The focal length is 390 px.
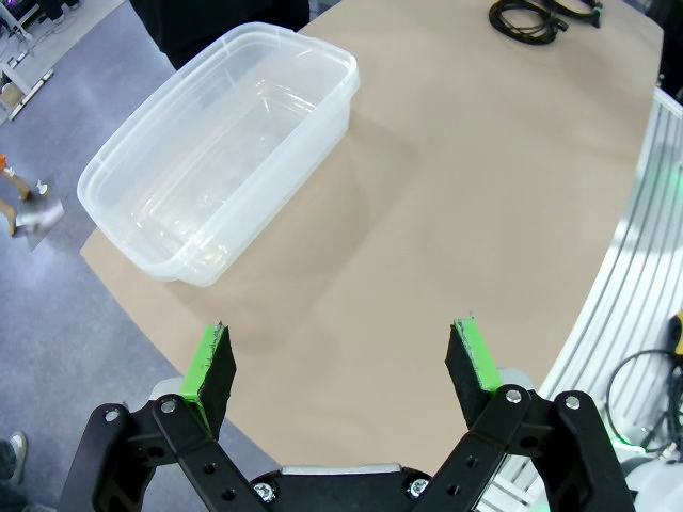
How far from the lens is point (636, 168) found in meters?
0.456

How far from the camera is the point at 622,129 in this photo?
0.481m

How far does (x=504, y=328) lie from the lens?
40.1 cm

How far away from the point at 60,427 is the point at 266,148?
1618 millimetres

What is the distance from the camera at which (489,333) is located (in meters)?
0.401

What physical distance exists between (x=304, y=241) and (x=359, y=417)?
0.688ft

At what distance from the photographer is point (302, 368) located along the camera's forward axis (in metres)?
0.405

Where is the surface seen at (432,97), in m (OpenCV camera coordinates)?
(0.133, -0.239, 0.517)

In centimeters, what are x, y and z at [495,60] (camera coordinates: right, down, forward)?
(25.3, -33.2, 54.0)

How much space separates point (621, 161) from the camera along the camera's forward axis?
0.461m

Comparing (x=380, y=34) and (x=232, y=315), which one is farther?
(x=380, y=34)

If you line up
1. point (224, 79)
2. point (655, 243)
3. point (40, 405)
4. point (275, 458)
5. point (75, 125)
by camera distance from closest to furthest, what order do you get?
point (275, 458) < point (224, 79) < point (655, 243) < point (40, 405) < point (75, 125)

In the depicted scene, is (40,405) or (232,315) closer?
(232,315)

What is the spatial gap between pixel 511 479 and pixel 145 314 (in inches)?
21.93

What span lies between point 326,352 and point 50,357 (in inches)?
65.01

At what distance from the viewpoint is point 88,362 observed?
1.347 m

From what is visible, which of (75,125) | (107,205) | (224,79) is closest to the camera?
(107,205)

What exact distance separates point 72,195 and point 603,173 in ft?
7.044

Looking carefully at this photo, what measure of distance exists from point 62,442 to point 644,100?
2192 mm

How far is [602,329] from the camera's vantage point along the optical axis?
0.523 meters

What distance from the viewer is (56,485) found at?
46.03 inches

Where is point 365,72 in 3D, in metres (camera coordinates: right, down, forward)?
(0.037, -0.292, 0.545)

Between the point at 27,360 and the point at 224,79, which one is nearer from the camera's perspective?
the point at 224,79
